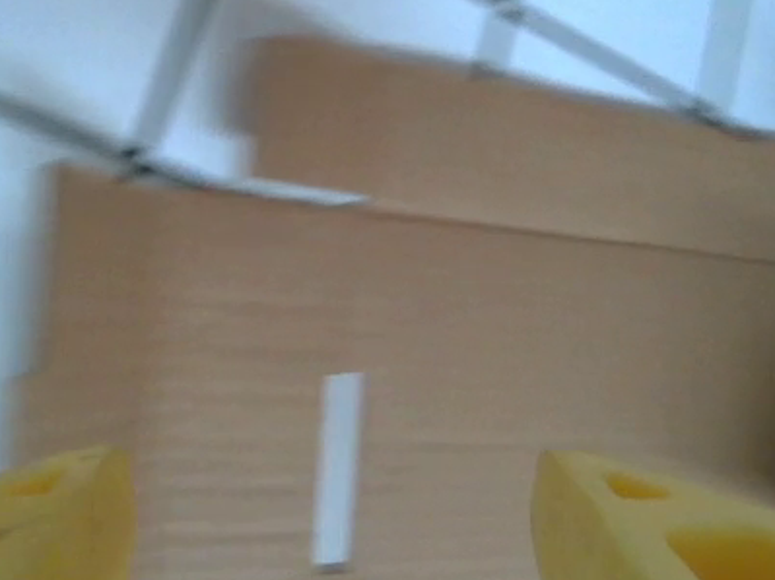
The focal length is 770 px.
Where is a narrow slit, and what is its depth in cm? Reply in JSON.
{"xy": [336, 470], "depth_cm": 22.9}
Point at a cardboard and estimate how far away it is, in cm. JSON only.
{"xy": [539, 319], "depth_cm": 26.0}
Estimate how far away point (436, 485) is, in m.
0.240
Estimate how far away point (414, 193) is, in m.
0.248
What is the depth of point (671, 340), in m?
0.281
